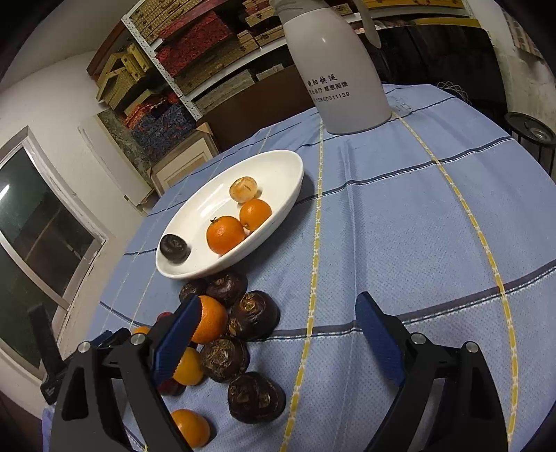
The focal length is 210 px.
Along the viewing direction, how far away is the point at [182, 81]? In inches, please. 36.3 inches
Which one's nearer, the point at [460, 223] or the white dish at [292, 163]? the point at [460, 223]
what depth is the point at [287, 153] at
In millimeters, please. 304 millimeters
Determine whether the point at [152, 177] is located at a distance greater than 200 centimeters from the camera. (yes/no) no
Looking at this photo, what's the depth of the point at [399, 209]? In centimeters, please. 18.2 centimeters
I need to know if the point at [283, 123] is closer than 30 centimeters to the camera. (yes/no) no
